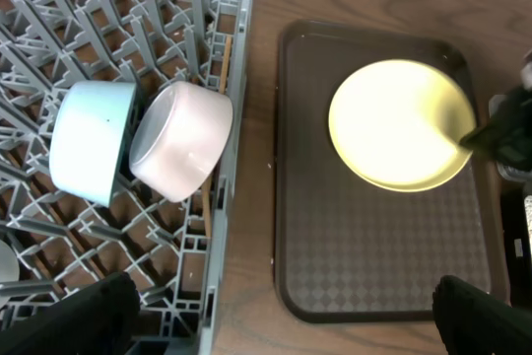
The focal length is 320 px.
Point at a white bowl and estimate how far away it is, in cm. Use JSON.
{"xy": [178, 143], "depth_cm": 26.3}
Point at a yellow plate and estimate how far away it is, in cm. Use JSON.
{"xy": [402, 117], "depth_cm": 45.3}
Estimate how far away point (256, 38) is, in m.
0.453
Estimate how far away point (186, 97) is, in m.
0.272
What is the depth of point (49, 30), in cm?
34.7
